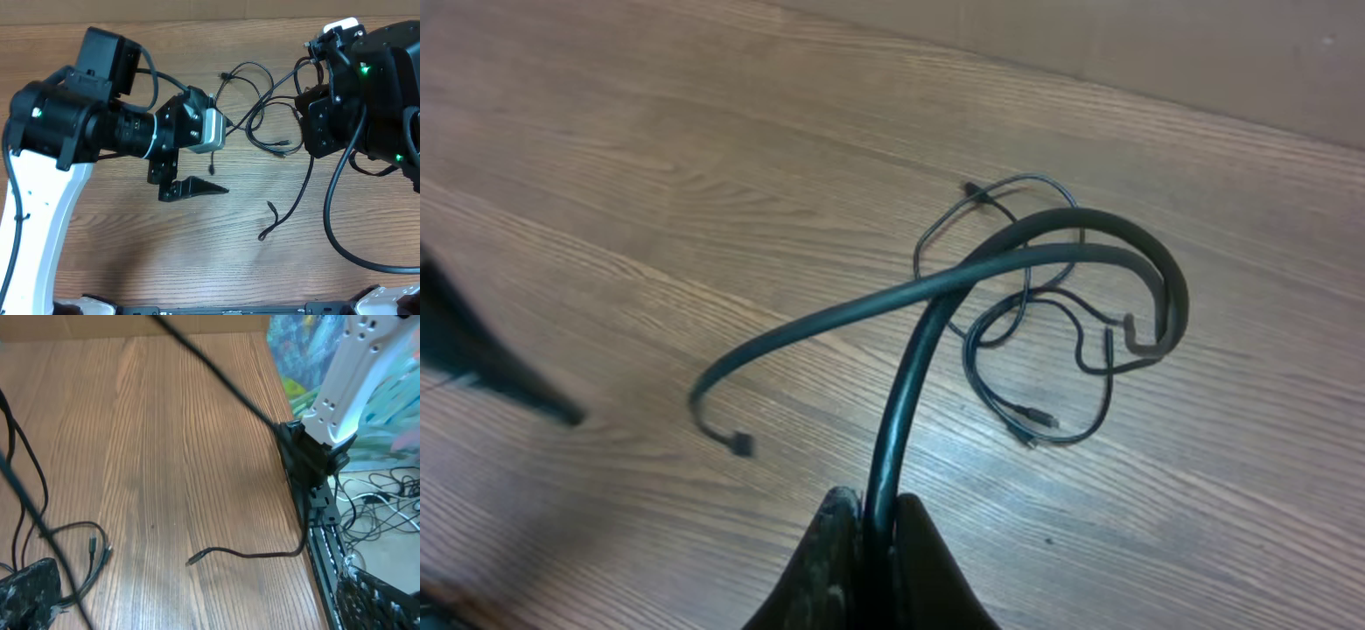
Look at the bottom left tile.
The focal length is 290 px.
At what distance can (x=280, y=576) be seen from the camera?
47.0cm

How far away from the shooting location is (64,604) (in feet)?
1.42

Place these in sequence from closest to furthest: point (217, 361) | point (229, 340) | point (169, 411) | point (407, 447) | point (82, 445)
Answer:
point (82, 445)
point (169, 411)
point (217, 361)
point (229, 340)
point (407, 447)

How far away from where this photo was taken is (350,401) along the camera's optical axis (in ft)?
1.07

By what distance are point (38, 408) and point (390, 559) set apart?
166.4 cm

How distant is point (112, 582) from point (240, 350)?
688mm

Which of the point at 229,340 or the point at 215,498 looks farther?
the point at 229,340

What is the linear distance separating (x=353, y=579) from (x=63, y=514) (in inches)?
21.29

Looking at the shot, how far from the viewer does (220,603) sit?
1.458 feet

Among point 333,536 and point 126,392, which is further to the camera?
point 126,392

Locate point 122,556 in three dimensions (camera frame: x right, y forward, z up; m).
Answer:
(-0.149, 0.481, -0.144)

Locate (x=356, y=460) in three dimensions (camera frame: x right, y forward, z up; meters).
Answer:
(0.814, 1.599, 0.070)

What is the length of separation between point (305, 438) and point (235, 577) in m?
0.25

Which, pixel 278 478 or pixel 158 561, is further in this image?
pixel 278 478

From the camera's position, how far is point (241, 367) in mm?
776

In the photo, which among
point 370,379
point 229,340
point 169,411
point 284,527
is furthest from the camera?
point 229,340

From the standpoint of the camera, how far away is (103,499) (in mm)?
542

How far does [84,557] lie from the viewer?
478 mm

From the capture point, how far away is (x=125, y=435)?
634mm

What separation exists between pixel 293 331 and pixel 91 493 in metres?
0.78

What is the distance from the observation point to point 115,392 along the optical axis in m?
0.71

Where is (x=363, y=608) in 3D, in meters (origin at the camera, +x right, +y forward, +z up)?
(0.044, 0.082, -0.039)

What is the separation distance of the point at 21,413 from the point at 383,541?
5.550ft
